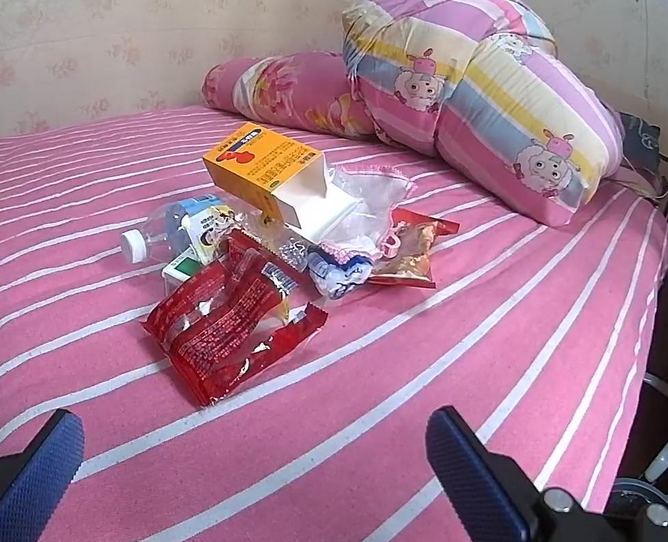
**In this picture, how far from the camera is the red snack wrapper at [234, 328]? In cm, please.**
Approx. 27.7 cm

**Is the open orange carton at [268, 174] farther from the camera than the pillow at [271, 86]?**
No

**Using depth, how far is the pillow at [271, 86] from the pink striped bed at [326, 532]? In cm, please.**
Approx. 104.9 cm

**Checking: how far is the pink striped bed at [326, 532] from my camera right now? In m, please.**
Approx. 0.197 m

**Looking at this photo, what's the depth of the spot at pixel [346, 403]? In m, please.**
Approx. 0.283 m

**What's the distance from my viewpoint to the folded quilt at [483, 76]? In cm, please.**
Approx. 67.4 cm

